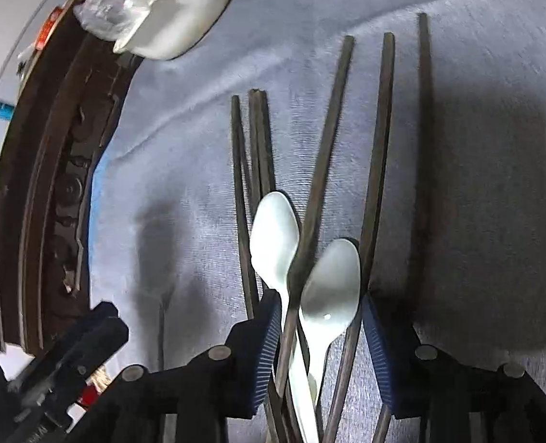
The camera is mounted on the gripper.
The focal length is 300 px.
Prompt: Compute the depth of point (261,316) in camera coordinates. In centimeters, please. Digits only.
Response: 10.3

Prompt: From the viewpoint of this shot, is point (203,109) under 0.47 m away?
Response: Yes.

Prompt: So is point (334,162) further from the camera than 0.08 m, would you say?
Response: Yes.

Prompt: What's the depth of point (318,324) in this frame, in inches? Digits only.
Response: 5.0

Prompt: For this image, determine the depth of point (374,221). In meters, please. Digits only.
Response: 0.125

